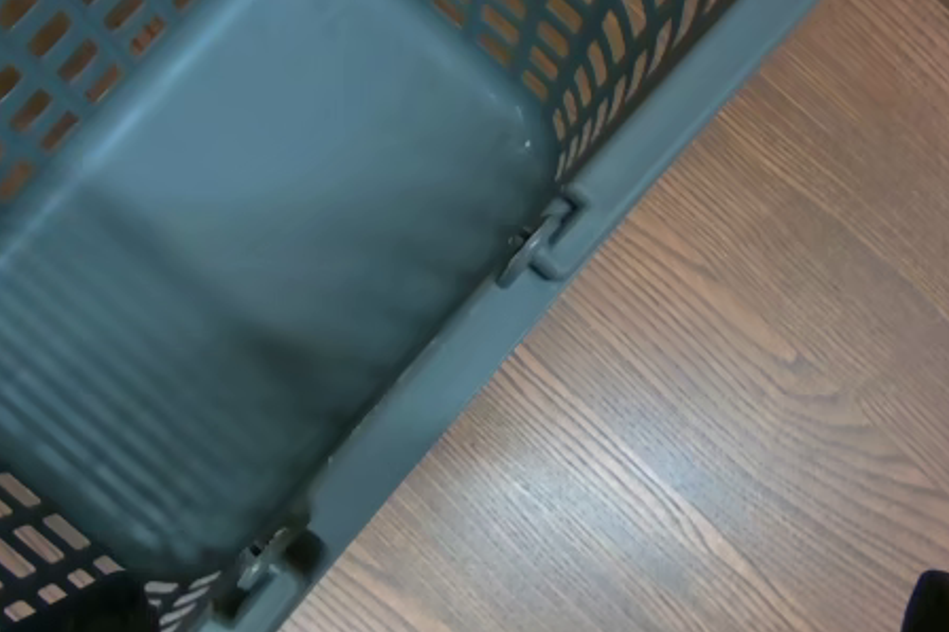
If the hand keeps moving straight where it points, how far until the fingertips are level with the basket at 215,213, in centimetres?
36.0 cm

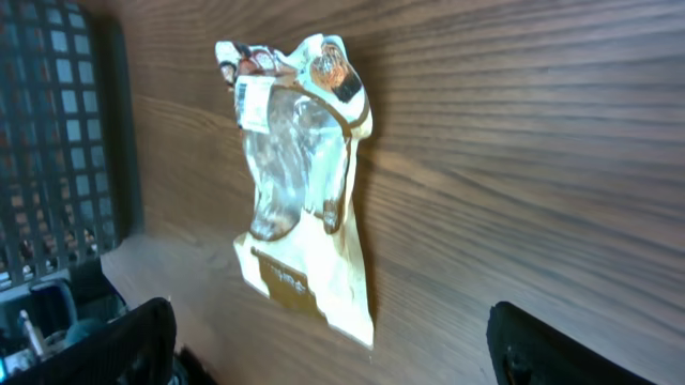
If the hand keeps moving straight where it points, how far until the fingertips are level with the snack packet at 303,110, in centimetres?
15.0 cm

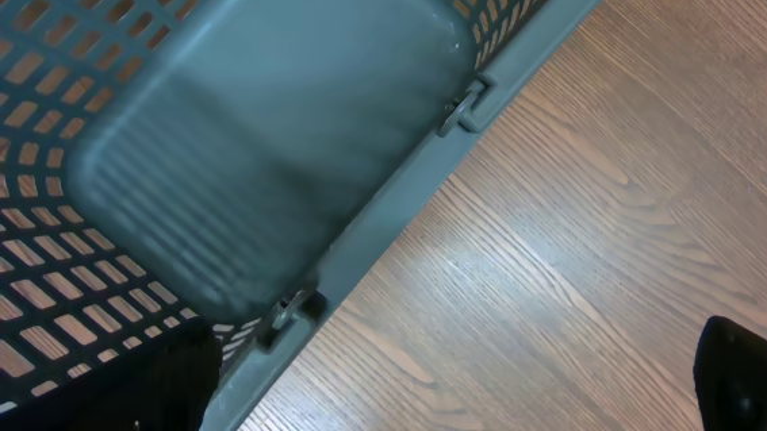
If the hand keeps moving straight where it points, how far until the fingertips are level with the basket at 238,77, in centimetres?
36.5 cm

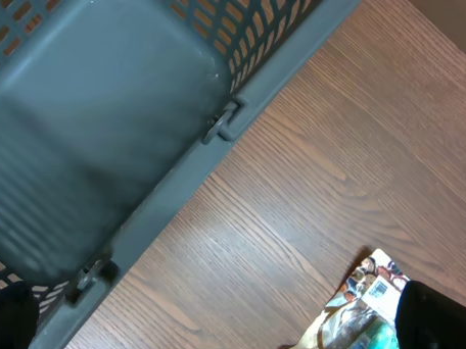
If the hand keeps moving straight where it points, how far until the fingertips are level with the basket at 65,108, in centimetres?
32.5 cm

